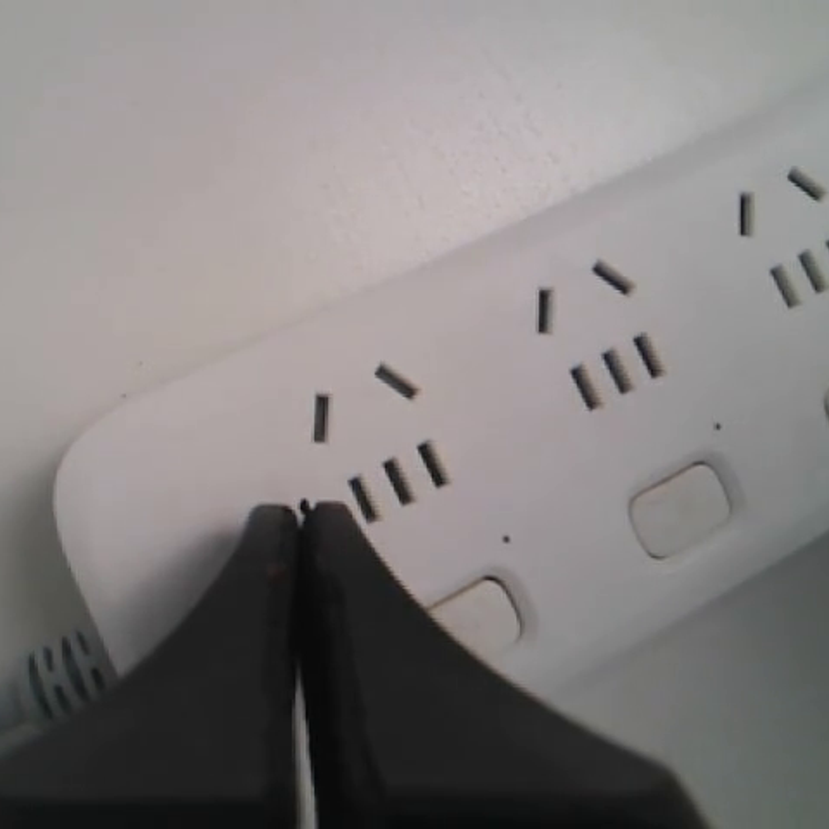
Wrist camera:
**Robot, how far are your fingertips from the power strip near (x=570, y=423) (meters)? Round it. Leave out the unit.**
0.06

